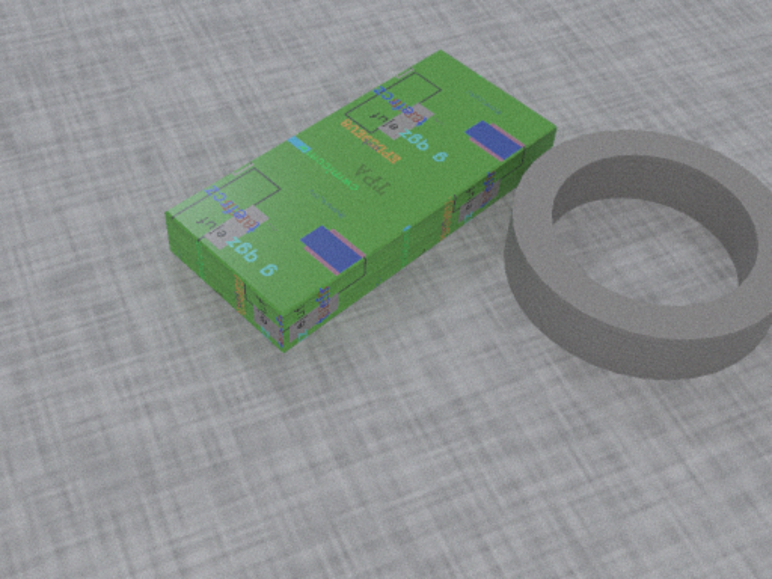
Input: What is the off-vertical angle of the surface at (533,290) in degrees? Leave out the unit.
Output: 0
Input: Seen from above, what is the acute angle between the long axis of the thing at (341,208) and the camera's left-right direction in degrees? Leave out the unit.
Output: 44
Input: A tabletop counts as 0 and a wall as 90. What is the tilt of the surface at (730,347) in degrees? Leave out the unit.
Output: 90
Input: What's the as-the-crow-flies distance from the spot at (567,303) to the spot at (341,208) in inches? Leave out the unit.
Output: 3.5
